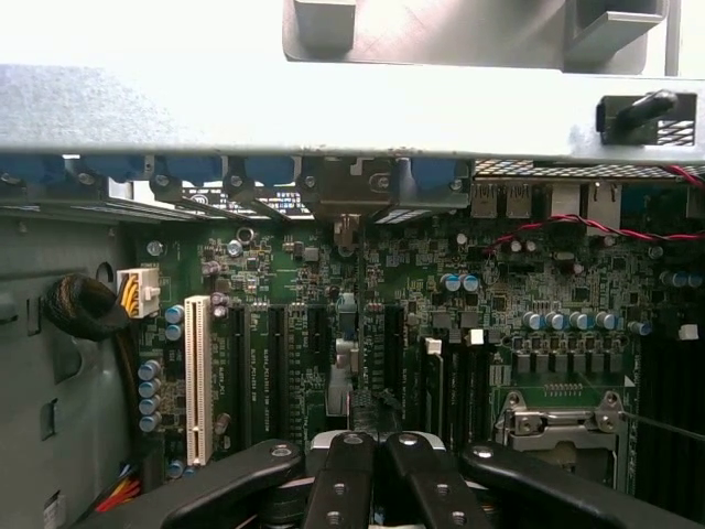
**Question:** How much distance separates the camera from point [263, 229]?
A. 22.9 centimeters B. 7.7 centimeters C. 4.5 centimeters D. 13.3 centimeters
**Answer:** A

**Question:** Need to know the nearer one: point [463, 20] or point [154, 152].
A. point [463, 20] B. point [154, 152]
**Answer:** B

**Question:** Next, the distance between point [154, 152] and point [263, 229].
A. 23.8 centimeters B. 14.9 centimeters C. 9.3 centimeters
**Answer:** B

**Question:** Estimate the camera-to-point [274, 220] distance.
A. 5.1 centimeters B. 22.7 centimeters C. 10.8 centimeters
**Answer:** B

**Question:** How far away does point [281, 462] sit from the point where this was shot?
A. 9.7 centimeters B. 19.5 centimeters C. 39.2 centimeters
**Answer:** A

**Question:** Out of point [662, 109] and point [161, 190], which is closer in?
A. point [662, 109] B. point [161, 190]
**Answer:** A

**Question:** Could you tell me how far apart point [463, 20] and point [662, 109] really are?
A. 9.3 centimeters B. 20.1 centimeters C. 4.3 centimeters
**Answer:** B

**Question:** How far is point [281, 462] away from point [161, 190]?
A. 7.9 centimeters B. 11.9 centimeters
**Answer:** A

